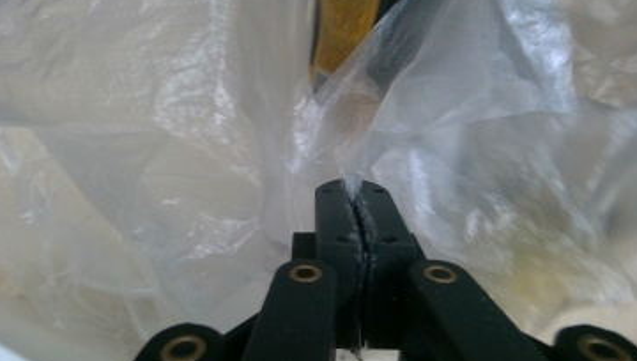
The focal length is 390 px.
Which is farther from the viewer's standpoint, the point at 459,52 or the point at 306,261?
the point at 459,52

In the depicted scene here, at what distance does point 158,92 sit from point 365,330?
0.572ft

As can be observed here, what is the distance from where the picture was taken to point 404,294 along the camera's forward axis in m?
0.075

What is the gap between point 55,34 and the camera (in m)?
0.212

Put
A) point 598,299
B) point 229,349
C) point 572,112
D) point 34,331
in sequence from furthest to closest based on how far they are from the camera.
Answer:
point 572,112, point 598,299, point 34,331, point 229,349

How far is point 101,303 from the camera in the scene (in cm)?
17.5

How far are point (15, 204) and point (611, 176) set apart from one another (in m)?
0.307

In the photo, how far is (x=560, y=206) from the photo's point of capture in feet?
0.641

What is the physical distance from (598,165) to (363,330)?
191mm

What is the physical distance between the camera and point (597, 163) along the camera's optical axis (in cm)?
20.5

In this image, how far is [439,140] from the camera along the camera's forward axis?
20.0 centimetres

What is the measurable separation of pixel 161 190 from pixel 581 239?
211mm

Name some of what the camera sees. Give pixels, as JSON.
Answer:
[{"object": "bottle", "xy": [347, 29]}]

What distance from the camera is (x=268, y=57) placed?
20.8cm

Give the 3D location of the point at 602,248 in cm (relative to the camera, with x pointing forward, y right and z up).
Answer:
(19.0, 14.1, -3.4)

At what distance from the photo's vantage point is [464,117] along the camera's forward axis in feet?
0.651

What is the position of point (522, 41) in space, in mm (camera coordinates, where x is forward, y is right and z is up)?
(211, 111, 76)

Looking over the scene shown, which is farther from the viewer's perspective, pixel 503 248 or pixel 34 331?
pixel 503 248
